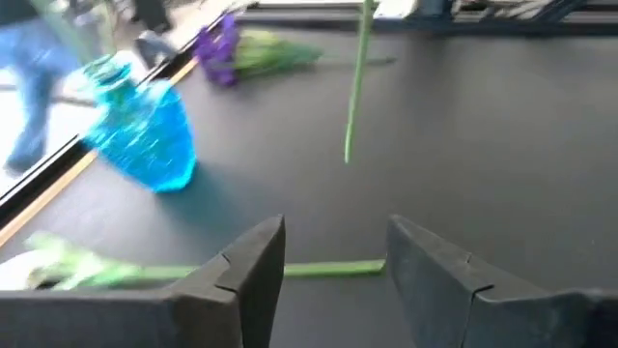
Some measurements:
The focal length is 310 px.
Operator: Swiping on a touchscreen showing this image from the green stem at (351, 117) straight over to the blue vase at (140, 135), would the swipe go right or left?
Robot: left
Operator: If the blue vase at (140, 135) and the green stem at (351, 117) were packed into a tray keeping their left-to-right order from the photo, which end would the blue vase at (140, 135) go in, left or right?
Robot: left
